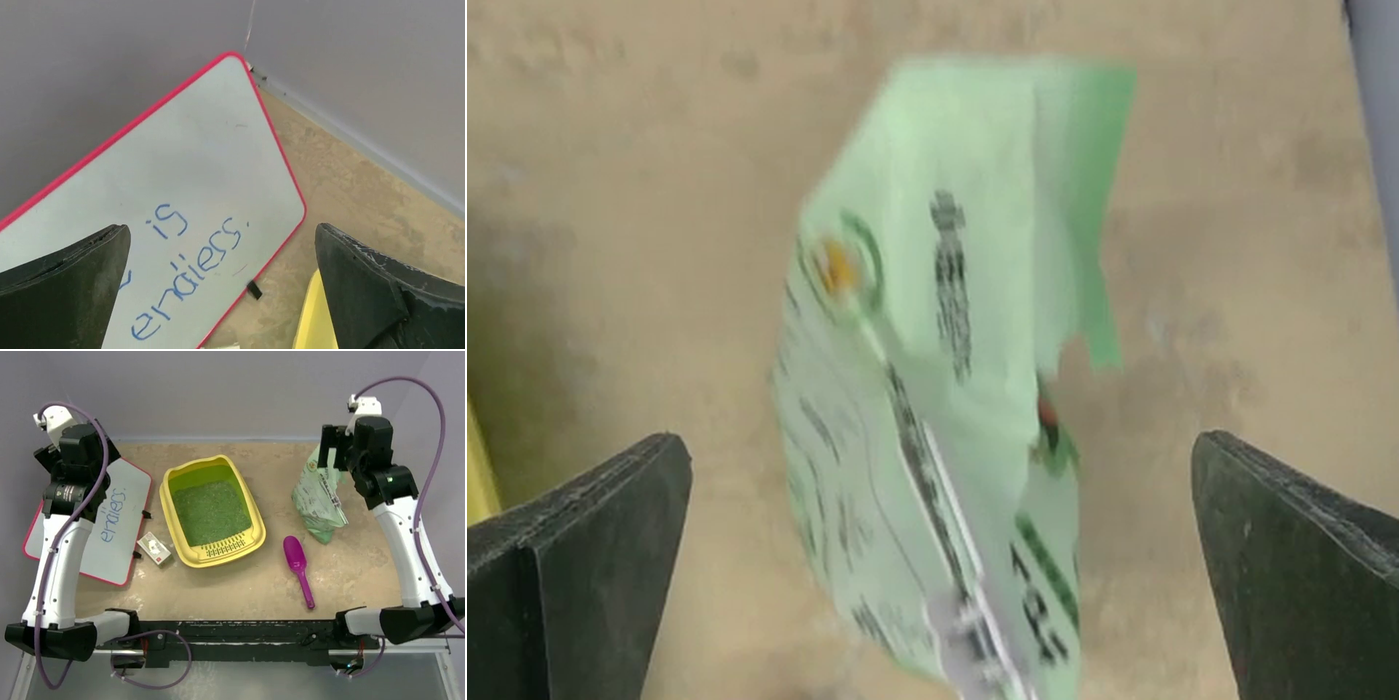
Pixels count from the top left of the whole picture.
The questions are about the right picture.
Is the pale green litter bag near [944, 367] less than 8 cm from where the fingers end? Yes or no?
no

